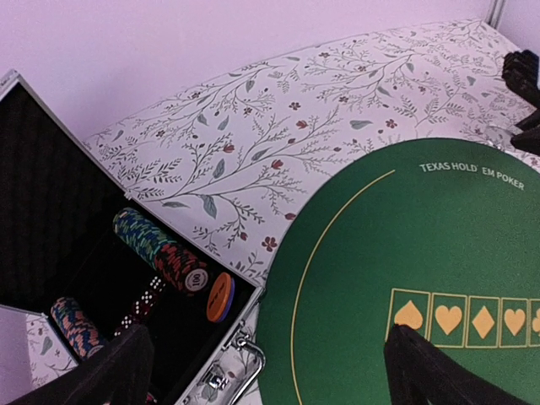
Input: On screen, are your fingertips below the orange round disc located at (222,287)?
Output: Yes.
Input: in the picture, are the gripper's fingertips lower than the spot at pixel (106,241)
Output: Yes.
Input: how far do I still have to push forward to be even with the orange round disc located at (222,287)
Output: 13.1 centimetres.
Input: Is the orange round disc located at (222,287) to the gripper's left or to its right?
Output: Left.
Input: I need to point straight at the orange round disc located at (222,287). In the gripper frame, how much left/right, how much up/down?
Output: Left: 4.2 centimetres; down: 9.5 centimetres.
